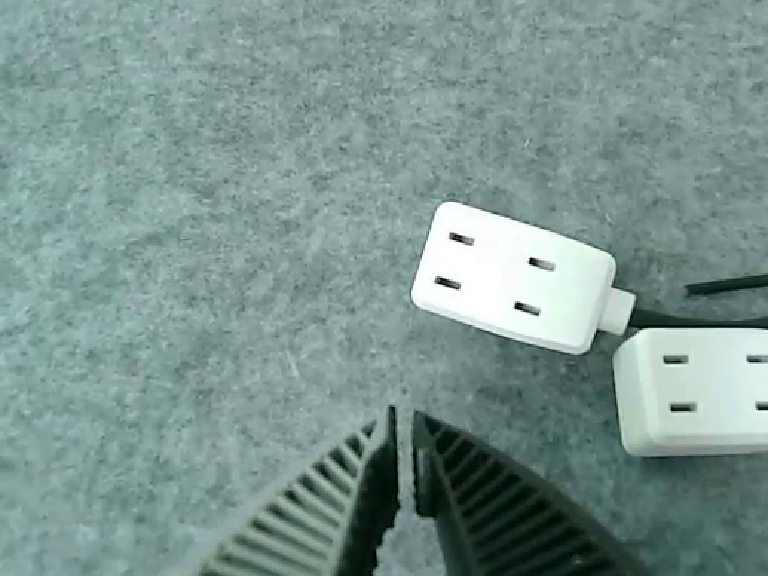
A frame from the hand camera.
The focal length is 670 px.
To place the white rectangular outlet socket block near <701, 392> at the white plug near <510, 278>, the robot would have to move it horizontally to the left in the image.
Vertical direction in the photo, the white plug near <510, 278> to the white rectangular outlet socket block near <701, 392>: down.
